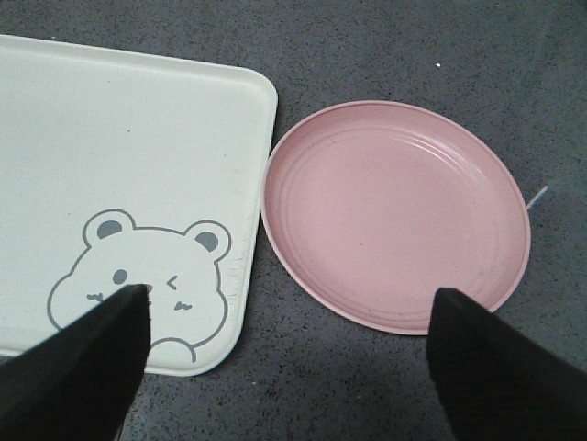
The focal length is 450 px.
Left of the end effector or right of it, where's the pink plate located at <390, 207>?
a: left
b: right
b: right
Still short of the pink plate located at <390, 207> after the jaws advance 4 in straight ahead?
a: No
b: Yes
b: Yes
